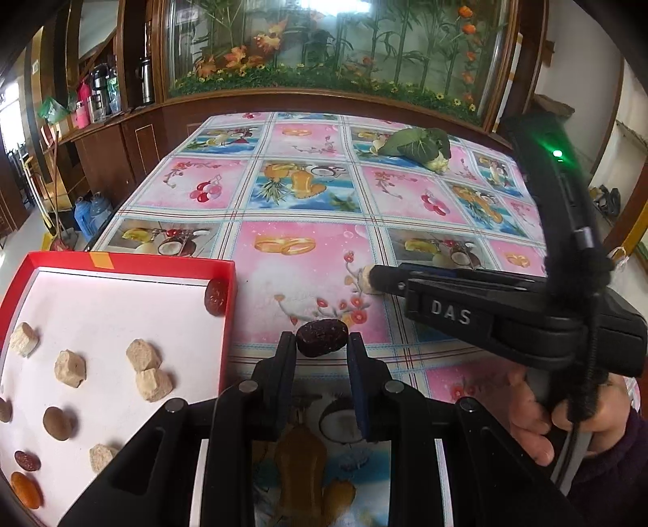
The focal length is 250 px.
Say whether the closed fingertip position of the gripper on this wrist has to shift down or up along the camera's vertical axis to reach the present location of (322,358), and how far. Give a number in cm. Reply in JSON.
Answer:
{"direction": "down", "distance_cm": 2.0}

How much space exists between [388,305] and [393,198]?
162mm

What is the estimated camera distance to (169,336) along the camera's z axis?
142 millimetres

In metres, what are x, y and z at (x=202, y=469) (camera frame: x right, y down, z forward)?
(-0.064, 0.104, 0.092)

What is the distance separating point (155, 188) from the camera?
25.3 centimetres

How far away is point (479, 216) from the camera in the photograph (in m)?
0.302

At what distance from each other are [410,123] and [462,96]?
0.411 m

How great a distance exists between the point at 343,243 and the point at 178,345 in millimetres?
162

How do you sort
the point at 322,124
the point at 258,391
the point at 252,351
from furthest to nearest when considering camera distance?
the point at 322,124, the point at 252,351, the point at 258,391

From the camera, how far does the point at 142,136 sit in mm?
900

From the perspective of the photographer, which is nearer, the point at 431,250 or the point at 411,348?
the point at 411,348

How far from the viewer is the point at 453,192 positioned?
339 mm

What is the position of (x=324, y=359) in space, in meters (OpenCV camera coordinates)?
(0.002, 0.055, 0.156)

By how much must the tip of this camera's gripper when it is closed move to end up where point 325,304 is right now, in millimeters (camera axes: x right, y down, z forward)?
(3, -13, 53)

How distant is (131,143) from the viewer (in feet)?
2.871

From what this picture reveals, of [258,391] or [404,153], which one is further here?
[404,153]

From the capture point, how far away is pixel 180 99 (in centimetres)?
86.5

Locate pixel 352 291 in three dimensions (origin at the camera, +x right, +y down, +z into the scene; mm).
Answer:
(24, 13, 194)

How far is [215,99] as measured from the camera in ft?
2.941

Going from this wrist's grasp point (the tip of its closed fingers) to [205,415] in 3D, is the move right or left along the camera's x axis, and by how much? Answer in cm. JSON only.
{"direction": "left", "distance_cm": 3.8}

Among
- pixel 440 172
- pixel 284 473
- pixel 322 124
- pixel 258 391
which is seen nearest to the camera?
pixel 258 391

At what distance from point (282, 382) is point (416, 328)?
5.05 inches

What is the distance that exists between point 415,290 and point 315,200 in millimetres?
193

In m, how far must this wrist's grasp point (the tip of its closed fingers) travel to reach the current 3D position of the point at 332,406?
0.045

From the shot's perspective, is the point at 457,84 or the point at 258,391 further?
the point at 457,84

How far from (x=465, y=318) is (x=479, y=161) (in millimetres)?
541

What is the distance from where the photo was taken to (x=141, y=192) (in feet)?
0.800
